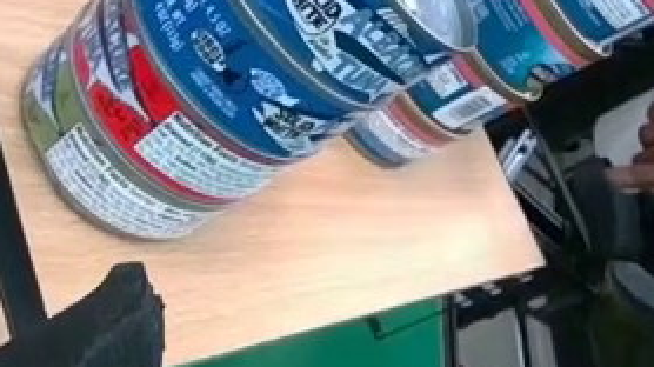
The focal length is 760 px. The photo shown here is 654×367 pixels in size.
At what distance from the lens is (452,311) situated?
699 millimetres

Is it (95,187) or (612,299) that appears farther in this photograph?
(95,187)

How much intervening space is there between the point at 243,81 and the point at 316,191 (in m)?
0.15

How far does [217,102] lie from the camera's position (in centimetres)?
21.2

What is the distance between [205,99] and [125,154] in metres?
0.04

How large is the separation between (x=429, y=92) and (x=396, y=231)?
75mm

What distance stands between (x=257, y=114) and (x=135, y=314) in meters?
0.13

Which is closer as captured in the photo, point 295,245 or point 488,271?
point 295,245

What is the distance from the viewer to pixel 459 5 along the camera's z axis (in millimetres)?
238

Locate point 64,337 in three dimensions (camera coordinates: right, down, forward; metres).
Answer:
(-0.028, 0.016, 0.080)

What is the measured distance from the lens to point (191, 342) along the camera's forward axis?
0.26 m

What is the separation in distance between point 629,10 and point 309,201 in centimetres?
16.4

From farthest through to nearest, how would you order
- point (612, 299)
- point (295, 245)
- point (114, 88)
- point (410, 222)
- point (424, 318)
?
1. point (424, 318)
2. point (410, 222)
3. point (295, 245)
4. point (114, 88)
5. point (612, 299)

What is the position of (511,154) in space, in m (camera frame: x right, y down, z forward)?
(0.177, -0.029, 0.738)

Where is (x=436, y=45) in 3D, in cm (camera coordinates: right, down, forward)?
(2.9, -3.7, 20.3)

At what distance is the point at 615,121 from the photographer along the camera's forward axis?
3.20 metres

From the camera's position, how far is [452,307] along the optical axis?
0.70m

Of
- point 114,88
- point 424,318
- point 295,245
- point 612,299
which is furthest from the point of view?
point 424,318

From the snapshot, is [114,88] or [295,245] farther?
[295,245]

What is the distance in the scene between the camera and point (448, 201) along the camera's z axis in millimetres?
457

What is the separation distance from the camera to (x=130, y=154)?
0.23 meters

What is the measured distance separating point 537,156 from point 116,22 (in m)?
0.59

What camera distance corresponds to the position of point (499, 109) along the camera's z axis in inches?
15.14
